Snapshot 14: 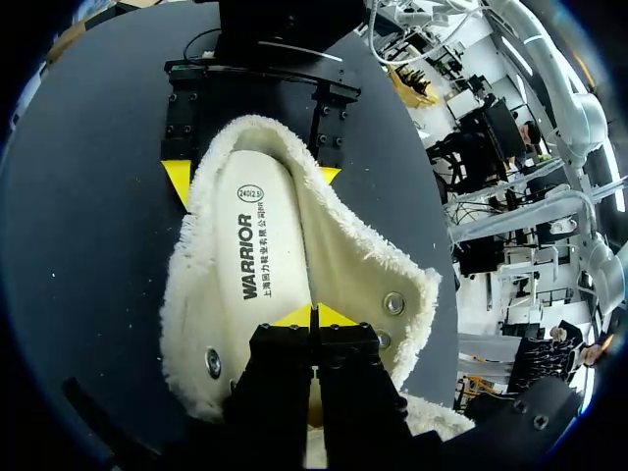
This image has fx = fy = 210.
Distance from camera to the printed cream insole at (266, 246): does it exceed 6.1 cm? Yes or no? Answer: Yes
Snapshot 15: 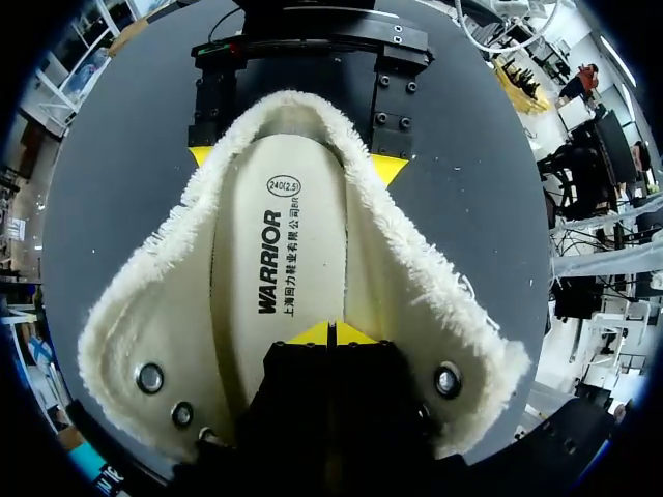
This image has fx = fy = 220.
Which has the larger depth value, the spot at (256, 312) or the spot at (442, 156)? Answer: The spot at (442, 156)
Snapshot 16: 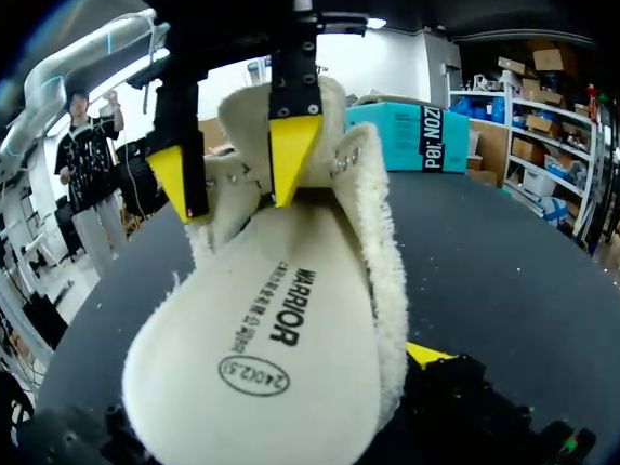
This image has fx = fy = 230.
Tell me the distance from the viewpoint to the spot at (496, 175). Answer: 146 cm
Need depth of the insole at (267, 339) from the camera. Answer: 6 cm
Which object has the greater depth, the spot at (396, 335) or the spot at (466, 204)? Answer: The spot at (466, 204)
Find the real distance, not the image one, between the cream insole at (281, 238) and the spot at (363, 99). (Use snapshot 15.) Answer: 12 cm
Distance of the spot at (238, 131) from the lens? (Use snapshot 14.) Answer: 11 cm
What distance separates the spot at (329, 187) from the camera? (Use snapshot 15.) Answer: 11 cm
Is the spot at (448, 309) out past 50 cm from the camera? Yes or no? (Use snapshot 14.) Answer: No
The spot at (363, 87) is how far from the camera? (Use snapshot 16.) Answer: 294 cm
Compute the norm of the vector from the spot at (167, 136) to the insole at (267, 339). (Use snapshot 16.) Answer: 10 cm
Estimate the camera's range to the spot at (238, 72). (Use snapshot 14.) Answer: 9 cm
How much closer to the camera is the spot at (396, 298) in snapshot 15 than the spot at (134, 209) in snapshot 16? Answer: 185 cm
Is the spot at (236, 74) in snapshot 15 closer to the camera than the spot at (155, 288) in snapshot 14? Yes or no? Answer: No
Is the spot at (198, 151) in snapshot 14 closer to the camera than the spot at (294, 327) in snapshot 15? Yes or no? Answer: No
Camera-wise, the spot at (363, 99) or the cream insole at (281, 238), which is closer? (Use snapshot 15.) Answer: The cream insole at (281, 238)
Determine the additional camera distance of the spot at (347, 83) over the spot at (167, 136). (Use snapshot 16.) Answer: 283 cm
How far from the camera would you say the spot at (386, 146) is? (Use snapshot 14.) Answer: 23 cm
